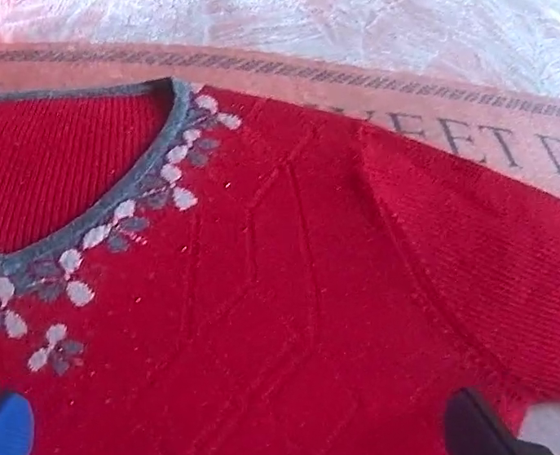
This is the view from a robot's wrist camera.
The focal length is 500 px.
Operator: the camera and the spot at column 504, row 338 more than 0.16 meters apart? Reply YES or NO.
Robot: YES
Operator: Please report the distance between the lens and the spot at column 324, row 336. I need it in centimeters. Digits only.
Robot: 21.5
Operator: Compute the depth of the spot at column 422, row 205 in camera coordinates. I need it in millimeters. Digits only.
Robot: 267
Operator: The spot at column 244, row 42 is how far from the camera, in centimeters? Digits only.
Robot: 35.3
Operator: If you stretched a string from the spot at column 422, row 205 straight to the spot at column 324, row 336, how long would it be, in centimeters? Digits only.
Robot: 9.8
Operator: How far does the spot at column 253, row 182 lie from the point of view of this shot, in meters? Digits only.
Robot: 0.261
